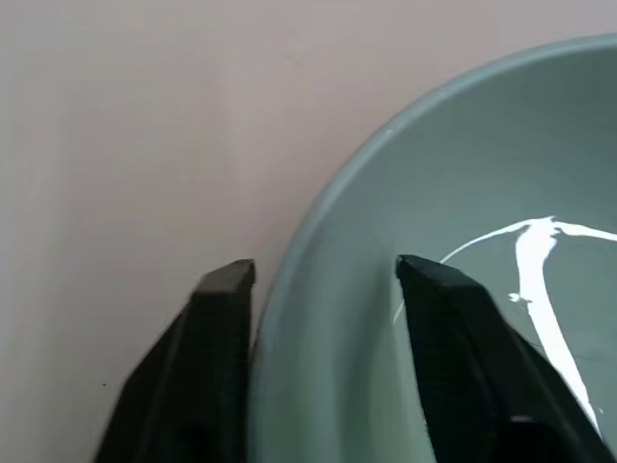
From the lens, the spot at <597, 383> is about 10.5 cm away.
The picture puts the spot at <445, 225> at a depth of 10.7 cm.
In the comparison between the spot at <290, 63> and the spot at <376, 152>, the closer to the camera is the spot at <376, 152>.
The spot at <324, 401> and the spot at <445, 225> are 4.8 cm apart.
